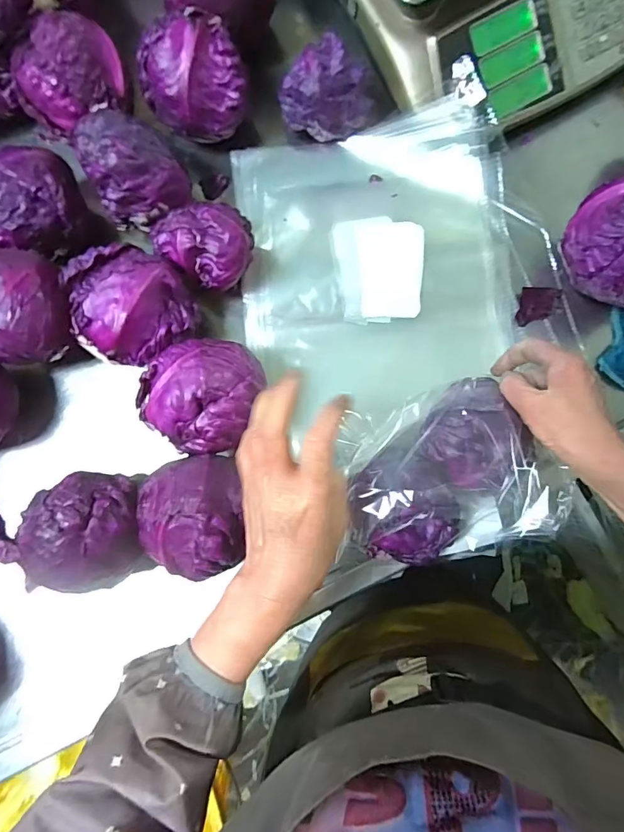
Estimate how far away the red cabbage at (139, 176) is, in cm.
43.8
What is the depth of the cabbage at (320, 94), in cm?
47.1
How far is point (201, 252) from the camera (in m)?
0.411
